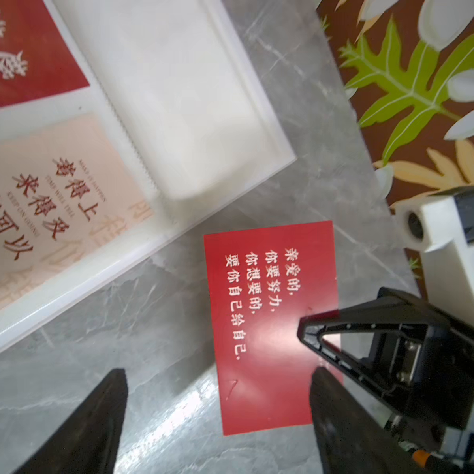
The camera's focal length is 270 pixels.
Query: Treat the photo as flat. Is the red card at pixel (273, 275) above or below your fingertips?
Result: Above
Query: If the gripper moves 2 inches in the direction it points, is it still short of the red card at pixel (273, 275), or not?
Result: Yes
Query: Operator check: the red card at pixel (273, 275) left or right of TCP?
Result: Right
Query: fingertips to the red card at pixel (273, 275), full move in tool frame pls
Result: 1.6 inches right; 1.0 inches down; 3.9 inches forward
